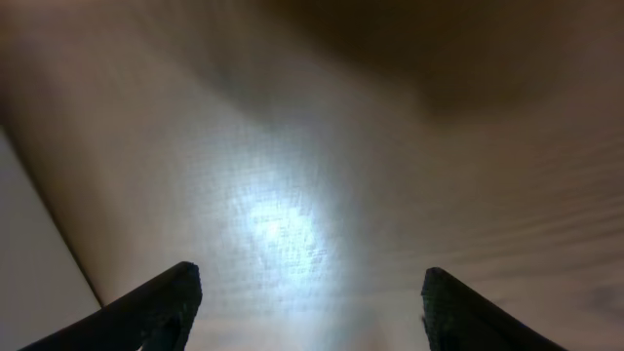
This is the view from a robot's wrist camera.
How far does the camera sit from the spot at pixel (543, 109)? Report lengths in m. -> roughly 0.138 metres
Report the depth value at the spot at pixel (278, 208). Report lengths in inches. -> roughly 6.2 inches
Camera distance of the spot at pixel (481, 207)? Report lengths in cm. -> roughly 15.6 centimetres
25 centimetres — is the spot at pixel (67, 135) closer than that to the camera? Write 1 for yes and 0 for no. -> 1
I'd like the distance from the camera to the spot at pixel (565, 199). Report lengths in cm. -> roughly 15.4 centimetres
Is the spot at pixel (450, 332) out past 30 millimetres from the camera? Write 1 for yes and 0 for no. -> 1
